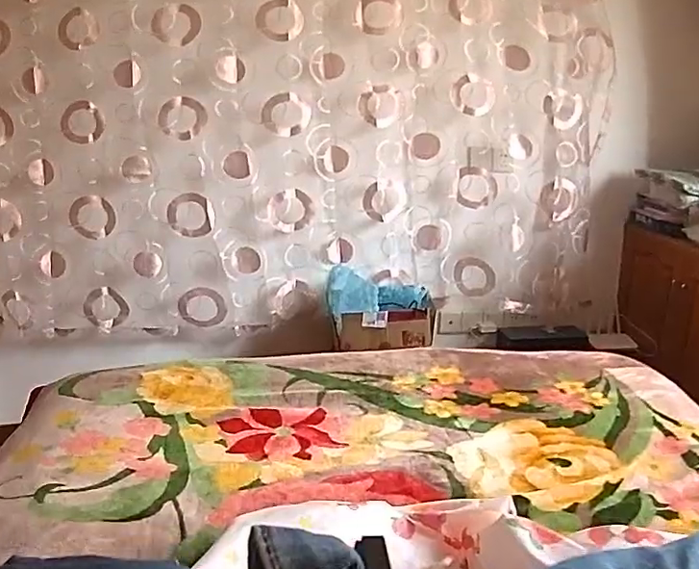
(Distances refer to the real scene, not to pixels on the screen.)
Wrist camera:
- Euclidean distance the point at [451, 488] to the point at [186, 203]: 1.30 m
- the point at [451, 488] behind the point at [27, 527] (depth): 0.19 m
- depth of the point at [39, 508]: 0.73 m
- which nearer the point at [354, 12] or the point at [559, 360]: the point at [559, 360]
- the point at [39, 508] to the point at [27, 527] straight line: 0.05 m
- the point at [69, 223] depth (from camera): 1.78 m
